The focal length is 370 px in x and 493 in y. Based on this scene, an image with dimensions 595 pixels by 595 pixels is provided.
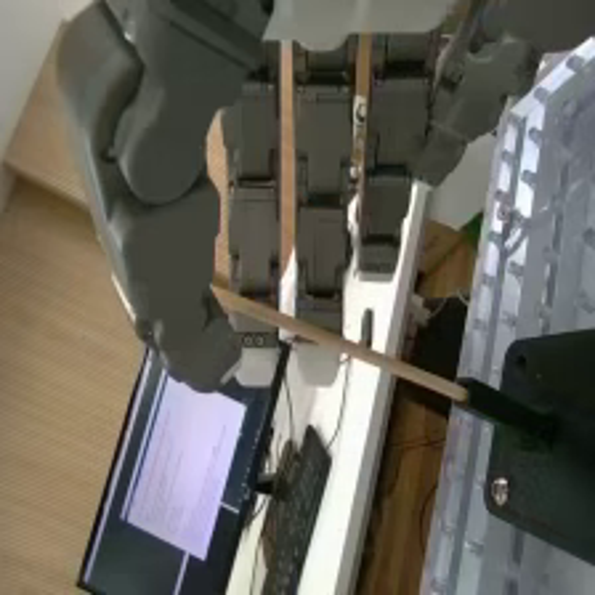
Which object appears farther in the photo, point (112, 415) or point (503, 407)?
point (112, 415)

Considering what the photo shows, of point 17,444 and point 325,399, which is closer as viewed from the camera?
point 325,399

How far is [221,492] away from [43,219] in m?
2.31

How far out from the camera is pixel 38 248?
93.14 inches

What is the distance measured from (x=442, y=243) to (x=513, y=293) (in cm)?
189.7

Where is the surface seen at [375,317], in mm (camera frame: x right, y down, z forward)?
(126, 27, 616)

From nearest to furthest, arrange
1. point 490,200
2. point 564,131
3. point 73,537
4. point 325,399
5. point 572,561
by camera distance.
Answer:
point 572,561 → point 564,131 → point 490,200 → point 325,399 → point 73,537

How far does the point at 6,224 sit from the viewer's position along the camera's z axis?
2.35 metres

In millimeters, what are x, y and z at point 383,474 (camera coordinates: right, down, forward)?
(419, 683, 1846)

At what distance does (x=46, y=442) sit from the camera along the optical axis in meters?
2.24

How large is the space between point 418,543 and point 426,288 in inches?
41.78

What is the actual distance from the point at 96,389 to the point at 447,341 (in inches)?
89.14

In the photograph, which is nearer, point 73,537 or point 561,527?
point 561,527

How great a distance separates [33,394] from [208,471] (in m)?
2.06

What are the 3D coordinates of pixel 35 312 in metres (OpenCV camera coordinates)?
(-1.707, 0.078, 2.320)

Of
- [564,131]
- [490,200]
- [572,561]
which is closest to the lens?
[572,561]

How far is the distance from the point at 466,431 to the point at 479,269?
0.09 m

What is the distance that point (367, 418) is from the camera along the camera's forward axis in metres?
0.53

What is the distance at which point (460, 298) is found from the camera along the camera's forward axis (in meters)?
0.84

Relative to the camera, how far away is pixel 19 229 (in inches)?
92.85

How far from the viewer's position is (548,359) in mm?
171

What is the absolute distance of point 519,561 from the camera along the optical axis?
166 millimetres

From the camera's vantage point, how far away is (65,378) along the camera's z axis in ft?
7.56
